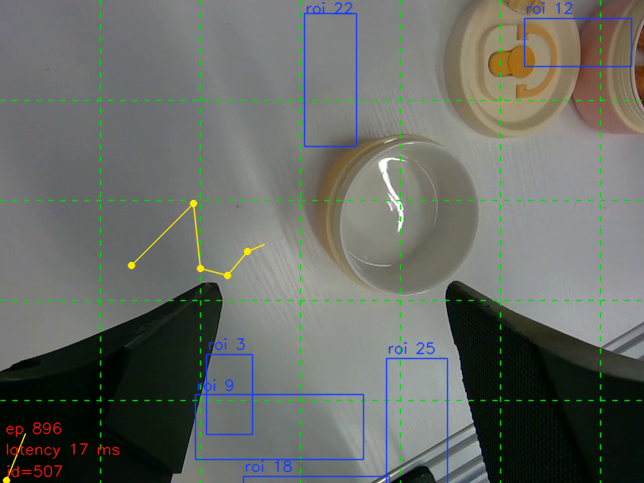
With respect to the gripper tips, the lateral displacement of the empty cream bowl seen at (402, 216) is 2.3 inches to the right.
